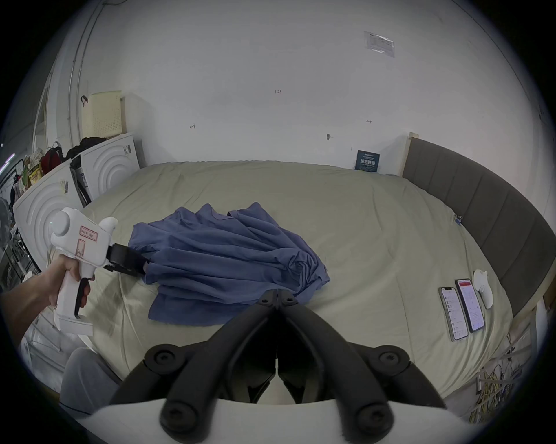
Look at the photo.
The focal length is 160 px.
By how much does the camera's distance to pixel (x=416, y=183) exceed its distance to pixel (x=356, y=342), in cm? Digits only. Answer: 55.4
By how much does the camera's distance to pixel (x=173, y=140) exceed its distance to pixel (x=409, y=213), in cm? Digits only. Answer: 56.5
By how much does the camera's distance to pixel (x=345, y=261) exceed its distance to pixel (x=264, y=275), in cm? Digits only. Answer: 6.0
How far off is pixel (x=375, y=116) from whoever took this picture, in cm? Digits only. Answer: 81.9
